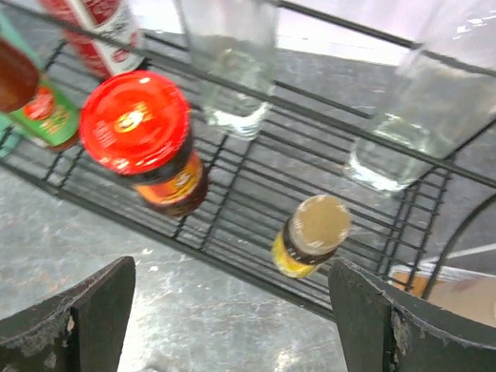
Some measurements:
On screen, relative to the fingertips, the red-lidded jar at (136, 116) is higher.
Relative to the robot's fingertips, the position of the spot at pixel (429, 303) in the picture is lower.
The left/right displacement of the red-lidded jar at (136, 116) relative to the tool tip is 0.06 meters to the left.
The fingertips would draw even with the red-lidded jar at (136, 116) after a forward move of 0.11 meters.
